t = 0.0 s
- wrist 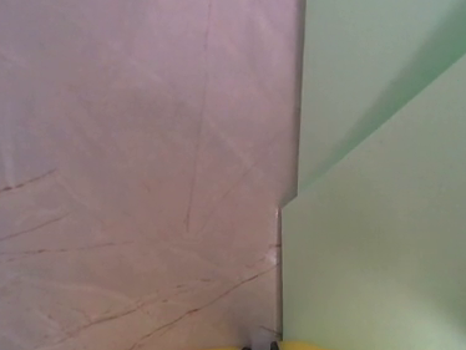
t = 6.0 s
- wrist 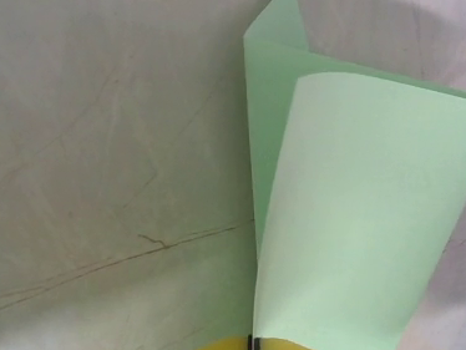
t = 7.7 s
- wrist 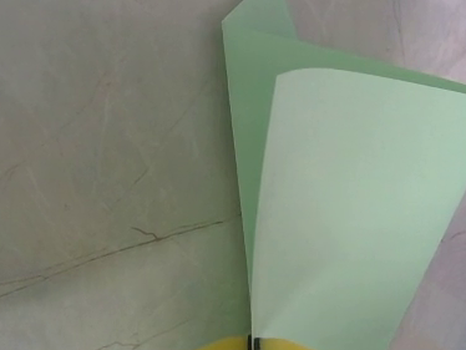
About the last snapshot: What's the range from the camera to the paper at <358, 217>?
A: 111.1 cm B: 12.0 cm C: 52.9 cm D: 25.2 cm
B
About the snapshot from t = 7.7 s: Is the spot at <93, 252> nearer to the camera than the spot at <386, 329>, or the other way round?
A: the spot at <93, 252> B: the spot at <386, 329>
A
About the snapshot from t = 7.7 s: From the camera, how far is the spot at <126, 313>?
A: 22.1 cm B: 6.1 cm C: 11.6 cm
C
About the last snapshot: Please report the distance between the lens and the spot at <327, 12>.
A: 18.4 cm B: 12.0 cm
B
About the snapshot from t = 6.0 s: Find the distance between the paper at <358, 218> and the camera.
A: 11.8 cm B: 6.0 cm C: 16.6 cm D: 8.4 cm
A
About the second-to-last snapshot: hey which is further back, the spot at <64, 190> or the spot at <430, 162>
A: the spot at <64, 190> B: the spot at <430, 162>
B
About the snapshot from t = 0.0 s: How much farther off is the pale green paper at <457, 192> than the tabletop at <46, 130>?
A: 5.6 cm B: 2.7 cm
B
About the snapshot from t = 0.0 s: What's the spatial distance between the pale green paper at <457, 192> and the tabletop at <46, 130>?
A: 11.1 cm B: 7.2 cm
B
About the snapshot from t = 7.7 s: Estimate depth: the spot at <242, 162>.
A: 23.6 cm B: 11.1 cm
B
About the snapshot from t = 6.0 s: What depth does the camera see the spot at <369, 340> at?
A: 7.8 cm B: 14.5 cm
B
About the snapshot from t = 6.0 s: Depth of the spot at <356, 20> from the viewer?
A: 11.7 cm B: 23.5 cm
A
